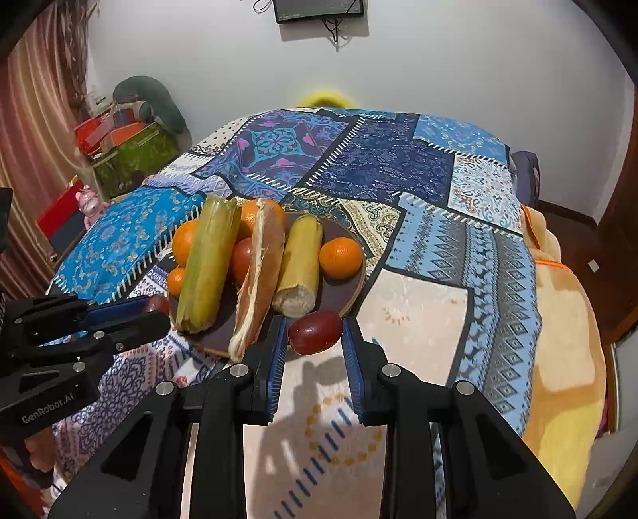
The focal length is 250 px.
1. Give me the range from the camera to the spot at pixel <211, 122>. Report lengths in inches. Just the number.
47.8
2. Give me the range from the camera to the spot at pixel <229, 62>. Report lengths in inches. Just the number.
36.2
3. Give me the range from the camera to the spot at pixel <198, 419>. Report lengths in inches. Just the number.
2.4
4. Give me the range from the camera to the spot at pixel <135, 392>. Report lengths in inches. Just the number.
6.4
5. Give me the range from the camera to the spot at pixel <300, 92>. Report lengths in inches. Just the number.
40.4
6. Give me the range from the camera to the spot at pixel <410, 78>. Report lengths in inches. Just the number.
33.3
